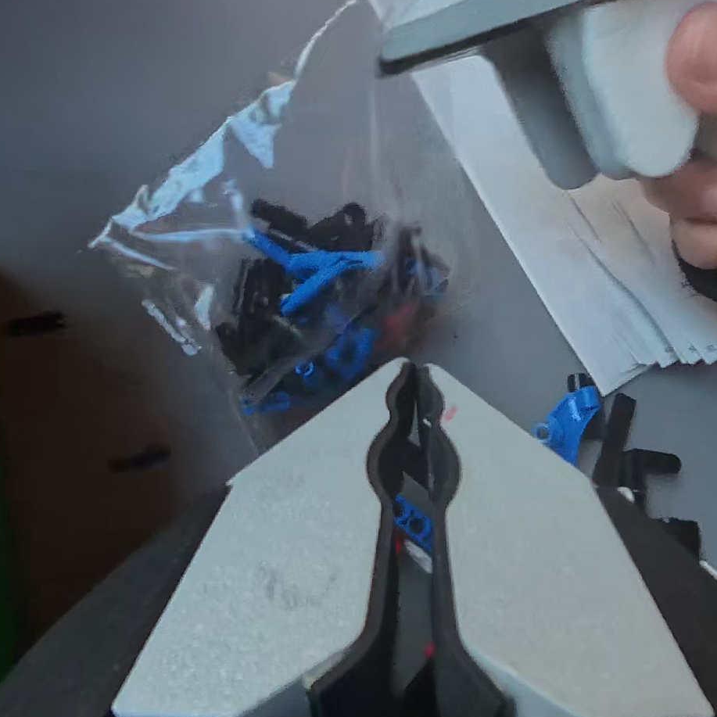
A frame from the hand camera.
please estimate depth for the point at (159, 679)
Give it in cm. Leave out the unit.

6.7

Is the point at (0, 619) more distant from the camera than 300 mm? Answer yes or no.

no

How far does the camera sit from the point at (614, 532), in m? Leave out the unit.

0.082

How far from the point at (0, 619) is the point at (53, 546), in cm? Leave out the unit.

4.2

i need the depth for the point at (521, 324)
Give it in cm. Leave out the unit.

23.7

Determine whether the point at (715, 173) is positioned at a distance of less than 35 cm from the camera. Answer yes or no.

yes

